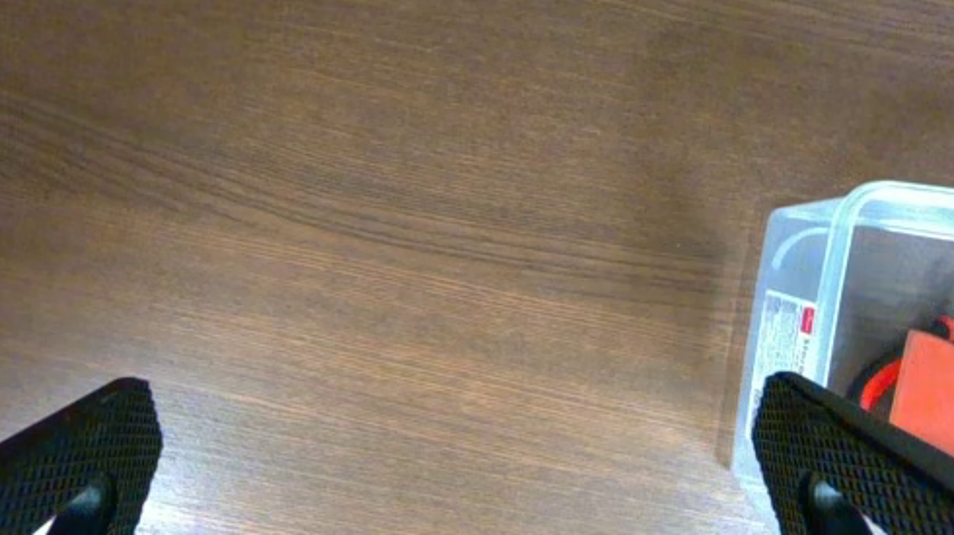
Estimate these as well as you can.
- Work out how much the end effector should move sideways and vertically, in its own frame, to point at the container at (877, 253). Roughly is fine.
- 242 millimeters to the right / 123 millimeters down
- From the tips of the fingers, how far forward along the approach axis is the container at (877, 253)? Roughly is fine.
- 240 millimeters
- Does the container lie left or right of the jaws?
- right
